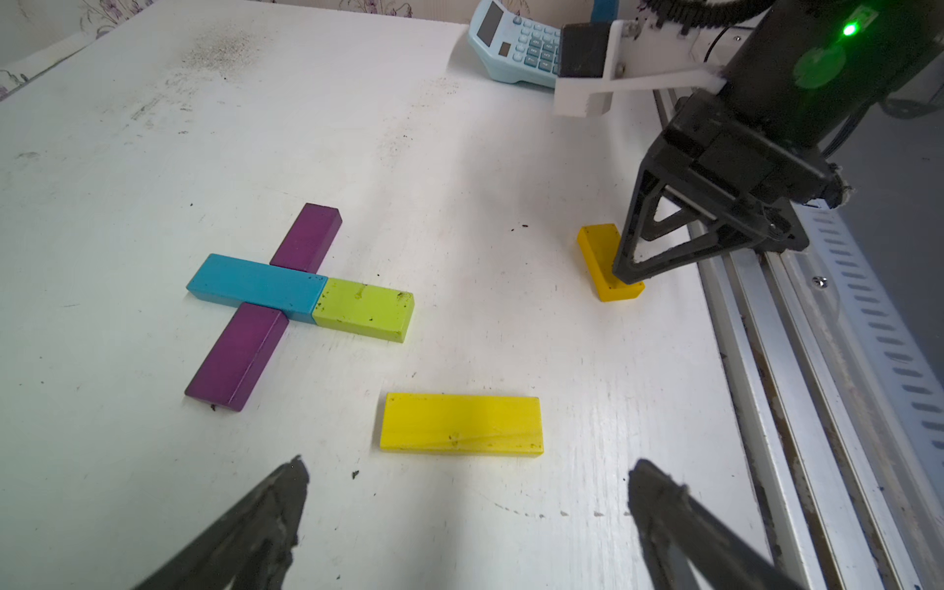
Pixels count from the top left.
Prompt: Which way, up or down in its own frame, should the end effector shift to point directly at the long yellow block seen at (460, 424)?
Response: down

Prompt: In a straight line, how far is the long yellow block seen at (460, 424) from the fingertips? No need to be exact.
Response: roughly 9 centimetres

